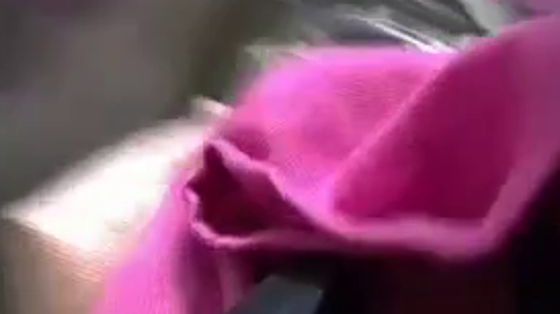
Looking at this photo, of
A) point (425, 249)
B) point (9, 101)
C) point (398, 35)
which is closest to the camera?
point (425, 249)

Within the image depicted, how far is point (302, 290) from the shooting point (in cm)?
8.3

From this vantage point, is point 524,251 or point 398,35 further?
point 398,35

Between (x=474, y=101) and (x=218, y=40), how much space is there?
0.090 m

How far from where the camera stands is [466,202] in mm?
89

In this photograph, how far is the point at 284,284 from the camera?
8.5 centimetres

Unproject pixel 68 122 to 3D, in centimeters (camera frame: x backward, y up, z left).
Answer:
(-18.2, 0.9, 5.4)

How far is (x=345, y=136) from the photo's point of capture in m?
0.101

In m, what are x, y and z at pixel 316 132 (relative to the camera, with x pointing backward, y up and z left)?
(-0.102, 0.004, -0.006)

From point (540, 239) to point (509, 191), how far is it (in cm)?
1.2

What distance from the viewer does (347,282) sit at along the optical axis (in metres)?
0.092

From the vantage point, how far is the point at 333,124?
0.337ft

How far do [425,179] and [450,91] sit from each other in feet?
0.043

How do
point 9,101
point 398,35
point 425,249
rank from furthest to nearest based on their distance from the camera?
1. point 9,101
2. point 398,35
3. point 425,249

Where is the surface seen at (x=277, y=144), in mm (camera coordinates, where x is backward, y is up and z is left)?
(-101, 2, 0)

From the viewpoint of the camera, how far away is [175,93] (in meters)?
0.171

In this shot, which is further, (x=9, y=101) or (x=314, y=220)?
(x=9, y=101)

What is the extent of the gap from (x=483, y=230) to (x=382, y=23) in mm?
80

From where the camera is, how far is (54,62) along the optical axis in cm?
18.4

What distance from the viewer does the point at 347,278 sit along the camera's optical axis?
9.2cm

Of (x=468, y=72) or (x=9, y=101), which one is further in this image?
(x=9, y=101)

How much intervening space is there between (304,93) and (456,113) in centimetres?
2.6

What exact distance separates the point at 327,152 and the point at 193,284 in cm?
2.7
